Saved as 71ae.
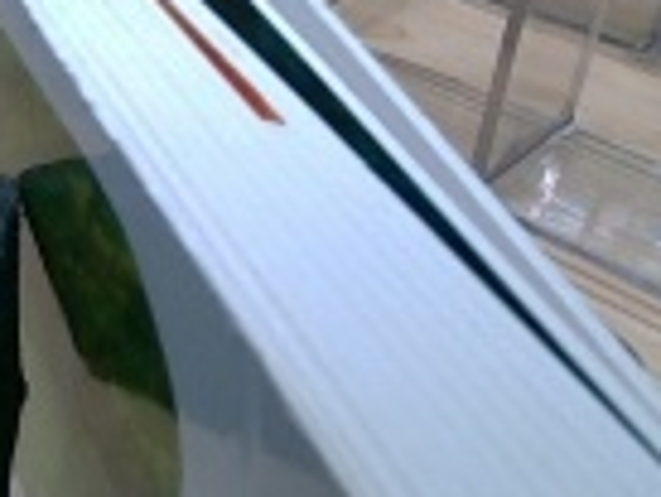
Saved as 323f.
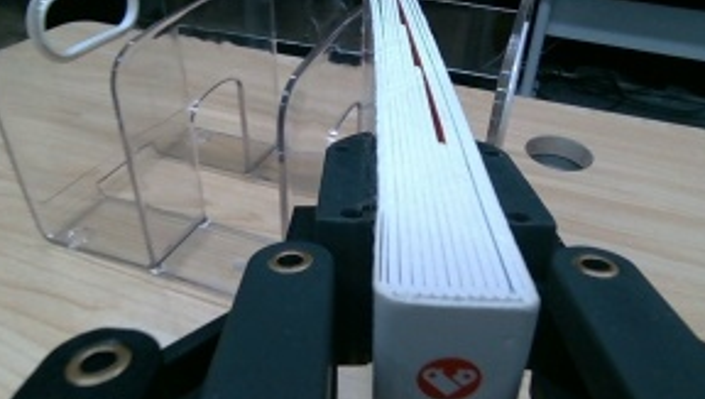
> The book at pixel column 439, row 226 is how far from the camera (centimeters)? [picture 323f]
7.4
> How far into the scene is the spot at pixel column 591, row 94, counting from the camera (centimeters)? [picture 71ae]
31.9
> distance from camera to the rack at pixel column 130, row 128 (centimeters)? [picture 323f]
24.0
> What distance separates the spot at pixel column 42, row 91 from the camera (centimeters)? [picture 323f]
28.1
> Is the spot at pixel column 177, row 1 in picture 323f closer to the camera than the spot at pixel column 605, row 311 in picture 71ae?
No
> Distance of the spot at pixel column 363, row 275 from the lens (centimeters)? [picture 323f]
8.2
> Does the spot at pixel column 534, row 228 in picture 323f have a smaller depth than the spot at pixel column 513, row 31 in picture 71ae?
Yes
